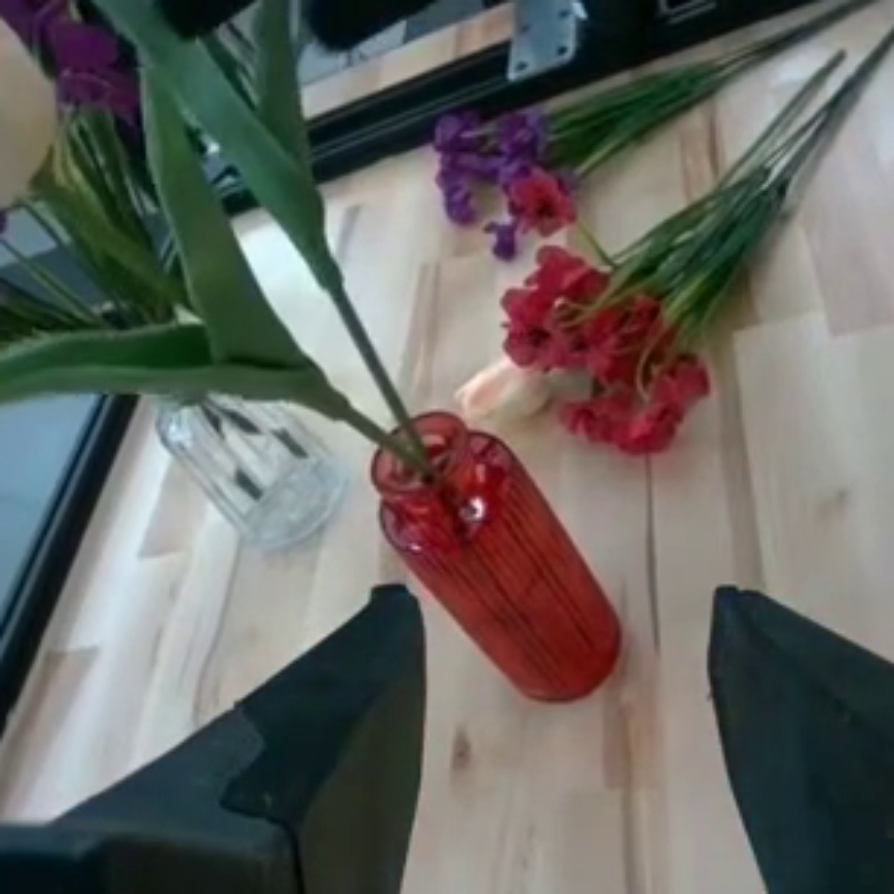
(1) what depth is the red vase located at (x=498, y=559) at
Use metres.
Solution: Roughly 0.314 m.
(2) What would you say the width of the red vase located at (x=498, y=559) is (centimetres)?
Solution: Approximately 4.9 cm.
